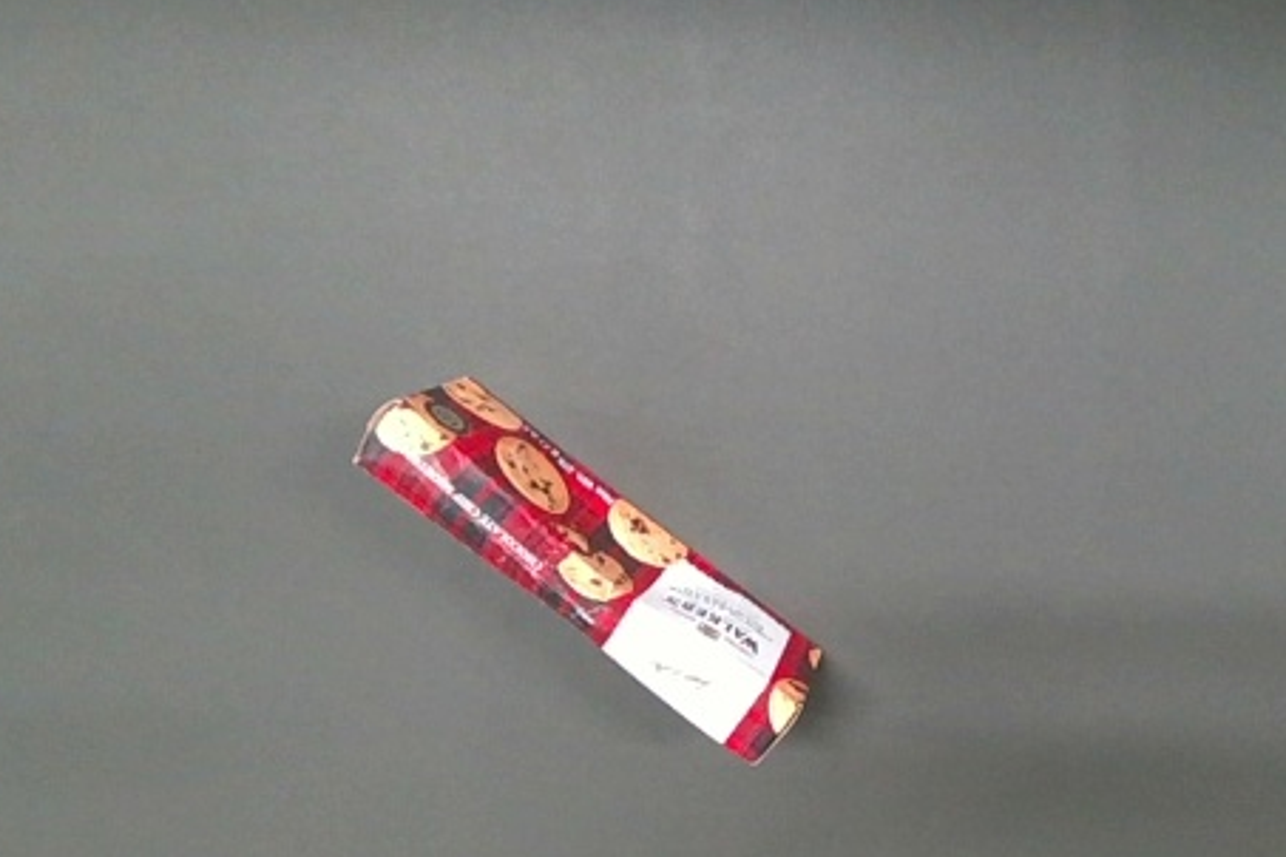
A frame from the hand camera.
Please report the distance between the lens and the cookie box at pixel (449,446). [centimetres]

Around 50.3 cm.

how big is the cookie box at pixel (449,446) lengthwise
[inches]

close to 9.7 in

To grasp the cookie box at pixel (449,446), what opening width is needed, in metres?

Maybe 0.064 m.

